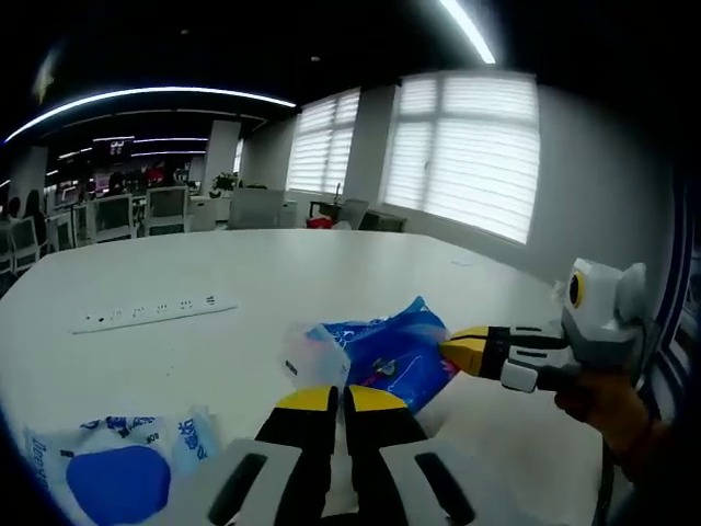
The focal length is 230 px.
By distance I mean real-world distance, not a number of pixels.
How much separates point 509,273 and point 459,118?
1720 millimetres

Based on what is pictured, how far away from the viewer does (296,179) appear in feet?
13.594

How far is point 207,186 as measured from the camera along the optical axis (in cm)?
459.0

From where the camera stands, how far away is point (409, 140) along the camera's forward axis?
221.1cm

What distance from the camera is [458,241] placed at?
1944mm

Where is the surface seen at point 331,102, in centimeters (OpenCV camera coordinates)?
(-23.9, -307.3, 319.4)

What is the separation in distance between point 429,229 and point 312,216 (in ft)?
5.244

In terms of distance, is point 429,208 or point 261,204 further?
point 429,208

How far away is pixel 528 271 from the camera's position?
1444 mm

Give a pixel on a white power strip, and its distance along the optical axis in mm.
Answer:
[153, 312], 259 mm

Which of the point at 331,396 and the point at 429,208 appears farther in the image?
the point at 429,208

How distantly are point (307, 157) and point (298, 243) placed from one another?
375.1 cm

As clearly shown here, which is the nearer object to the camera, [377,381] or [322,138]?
[377,381]

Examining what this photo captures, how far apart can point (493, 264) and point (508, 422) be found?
118.6cm

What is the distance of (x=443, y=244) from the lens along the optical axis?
139.8 cm

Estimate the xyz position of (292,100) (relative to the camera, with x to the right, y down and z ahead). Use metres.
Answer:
(-1.026, -3.519, 3.502)

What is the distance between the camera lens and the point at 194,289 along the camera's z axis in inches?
13.81

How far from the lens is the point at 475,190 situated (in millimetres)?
1740
